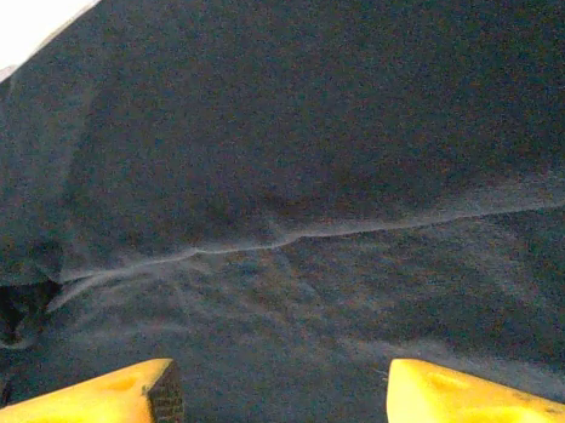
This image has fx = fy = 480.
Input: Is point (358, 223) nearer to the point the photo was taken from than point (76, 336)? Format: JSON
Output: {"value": true}
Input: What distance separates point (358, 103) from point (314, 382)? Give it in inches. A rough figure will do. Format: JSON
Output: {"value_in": 5}
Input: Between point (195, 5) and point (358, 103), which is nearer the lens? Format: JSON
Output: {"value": "point (358, 103)"}
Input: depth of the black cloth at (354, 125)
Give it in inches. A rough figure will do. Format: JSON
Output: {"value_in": 7}
